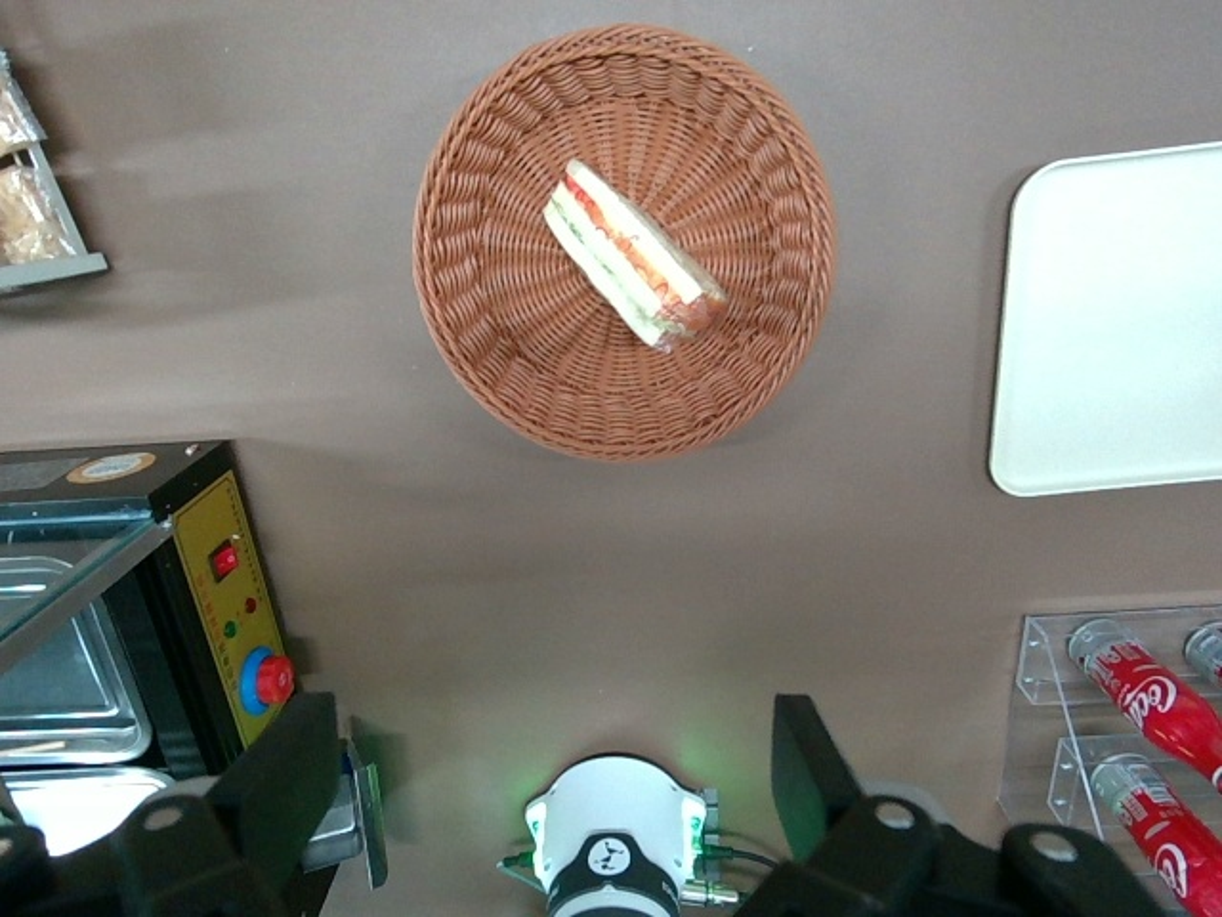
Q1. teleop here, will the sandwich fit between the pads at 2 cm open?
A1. no

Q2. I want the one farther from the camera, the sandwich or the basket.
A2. the basket

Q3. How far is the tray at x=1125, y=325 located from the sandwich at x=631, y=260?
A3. ~40.3 cm

